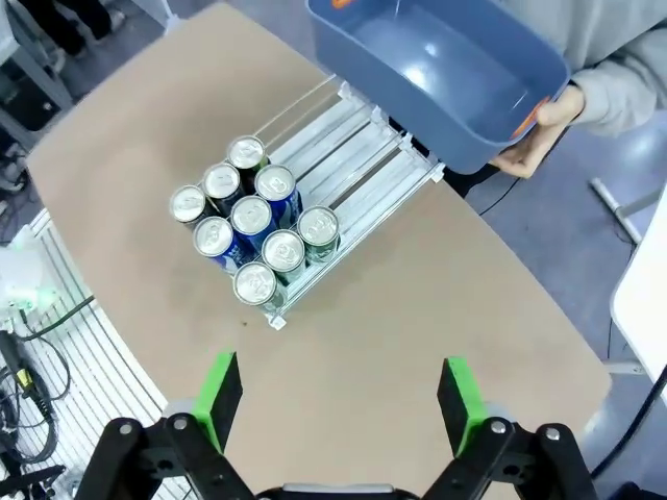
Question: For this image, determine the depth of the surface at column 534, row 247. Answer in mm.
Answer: 1539

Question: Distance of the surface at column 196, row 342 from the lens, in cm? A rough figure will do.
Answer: 56

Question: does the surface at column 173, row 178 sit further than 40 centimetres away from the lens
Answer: Yes

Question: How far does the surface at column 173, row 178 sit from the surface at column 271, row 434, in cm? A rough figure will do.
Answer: 46

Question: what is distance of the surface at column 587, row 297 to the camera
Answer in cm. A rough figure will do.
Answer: 151

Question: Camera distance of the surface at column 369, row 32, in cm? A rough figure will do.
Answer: 44

